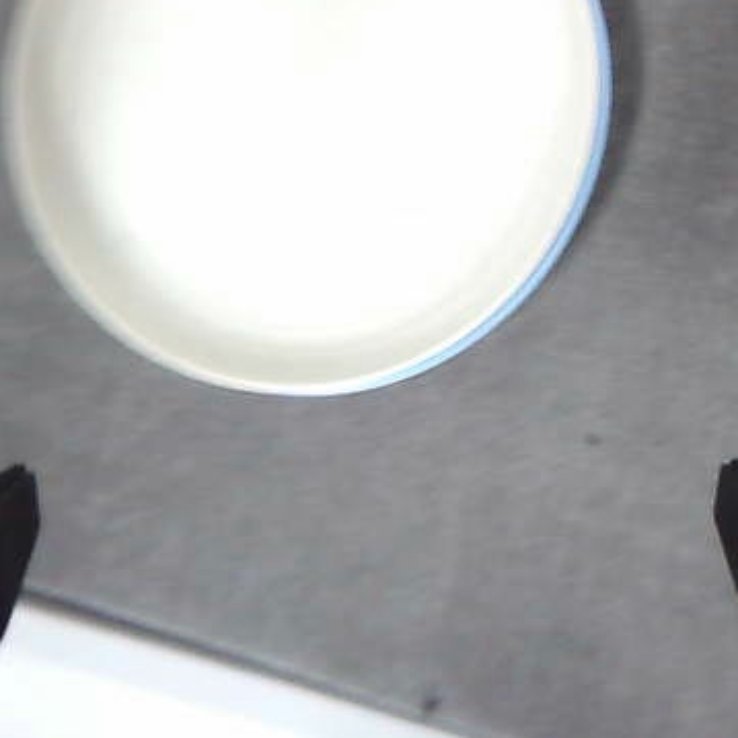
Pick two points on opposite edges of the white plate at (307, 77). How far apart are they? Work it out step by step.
Physical span ≈ 22.6 cm
Edges: (5, 92), (607, 92)
Apparent span = 607 - 5 = 602 px
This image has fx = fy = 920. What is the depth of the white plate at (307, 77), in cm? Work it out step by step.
Depth = focal length · physical span / apparent span = 920 · 22.6 / 602 = 34.5 cm
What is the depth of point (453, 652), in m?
0.327
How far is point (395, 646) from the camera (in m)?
0.333
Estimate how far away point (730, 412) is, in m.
0.306
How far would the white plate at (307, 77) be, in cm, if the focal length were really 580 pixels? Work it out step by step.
Depth = focal length · physical span / apparent span = 580 · 22.6 / 602 = 21.8 cm
